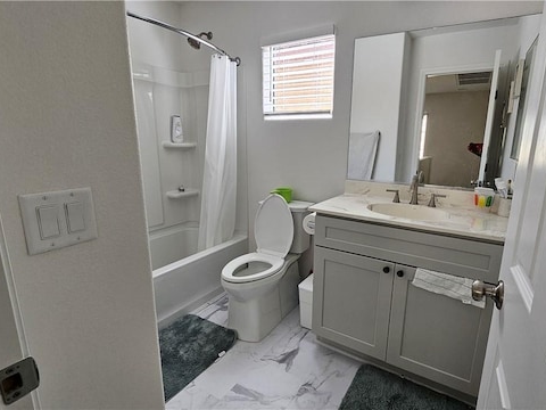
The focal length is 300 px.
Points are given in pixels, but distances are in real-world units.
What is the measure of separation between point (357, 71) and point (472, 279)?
1.44 metres

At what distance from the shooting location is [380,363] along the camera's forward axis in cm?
169

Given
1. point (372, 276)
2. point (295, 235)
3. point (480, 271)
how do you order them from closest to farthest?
point (480, 271) → point (372, 276) → point (295, 235)

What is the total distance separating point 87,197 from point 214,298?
6.47ft

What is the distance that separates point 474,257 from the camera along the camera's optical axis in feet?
4.06

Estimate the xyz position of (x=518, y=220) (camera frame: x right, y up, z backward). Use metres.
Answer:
(0.60, -0.04, -0.68)

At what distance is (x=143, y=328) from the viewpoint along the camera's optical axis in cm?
83

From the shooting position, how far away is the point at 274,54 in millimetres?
2310

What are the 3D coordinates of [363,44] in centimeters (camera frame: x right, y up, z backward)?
(60, 104, -190)

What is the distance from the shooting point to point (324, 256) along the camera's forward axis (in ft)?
5.58

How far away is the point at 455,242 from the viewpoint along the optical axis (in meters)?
1.27

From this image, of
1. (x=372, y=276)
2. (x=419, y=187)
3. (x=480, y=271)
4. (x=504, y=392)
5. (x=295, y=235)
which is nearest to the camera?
(x=504, y=392)

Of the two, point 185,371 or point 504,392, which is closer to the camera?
point 504,392

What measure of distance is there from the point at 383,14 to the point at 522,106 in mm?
982

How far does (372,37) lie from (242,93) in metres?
1.10

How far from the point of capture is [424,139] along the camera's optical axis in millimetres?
1787

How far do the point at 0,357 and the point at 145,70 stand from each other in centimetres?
249

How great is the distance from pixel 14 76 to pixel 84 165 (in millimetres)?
186

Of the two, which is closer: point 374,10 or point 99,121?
point 99,121

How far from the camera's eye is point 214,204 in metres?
2.51

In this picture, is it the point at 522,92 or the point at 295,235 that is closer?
the point at 522,92

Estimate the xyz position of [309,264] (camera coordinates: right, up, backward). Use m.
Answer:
(0.31, -0.48, -2.37)

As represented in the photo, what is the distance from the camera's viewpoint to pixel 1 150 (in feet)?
1.87
